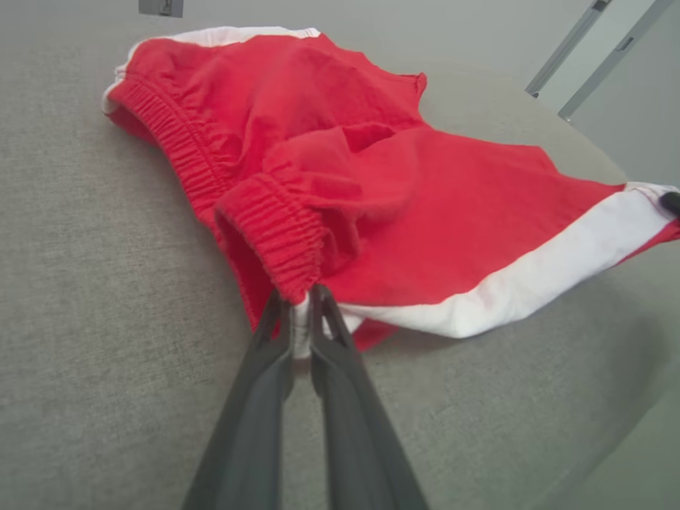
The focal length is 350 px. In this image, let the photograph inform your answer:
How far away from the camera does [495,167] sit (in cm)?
27.3

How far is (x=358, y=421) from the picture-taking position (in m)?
0.063

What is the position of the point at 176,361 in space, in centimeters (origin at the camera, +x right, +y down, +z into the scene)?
(-6.5, 4.3, 13.2)

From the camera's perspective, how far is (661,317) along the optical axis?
0.308 meters

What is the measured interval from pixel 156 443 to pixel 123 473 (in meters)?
0.013

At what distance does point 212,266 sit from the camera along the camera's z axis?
0.160 meters

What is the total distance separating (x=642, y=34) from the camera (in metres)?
0.880

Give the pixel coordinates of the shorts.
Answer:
(309, 205)

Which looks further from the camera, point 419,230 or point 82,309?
point 419,230

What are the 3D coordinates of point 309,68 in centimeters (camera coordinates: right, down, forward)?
(-1.9, -11.6, 22.0)

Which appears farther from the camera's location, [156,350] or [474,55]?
[474,55]

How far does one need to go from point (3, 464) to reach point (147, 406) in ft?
0.148

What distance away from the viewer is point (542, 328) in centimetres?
23.7

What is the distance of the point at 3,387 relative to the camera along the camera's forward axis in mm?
103

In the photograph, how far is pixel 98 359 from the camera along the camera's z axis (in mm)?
120

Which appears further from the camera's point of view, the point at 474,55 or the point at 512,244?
the point at 474,55

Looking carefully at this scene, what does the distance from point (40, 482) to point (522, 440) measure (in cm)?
20.8
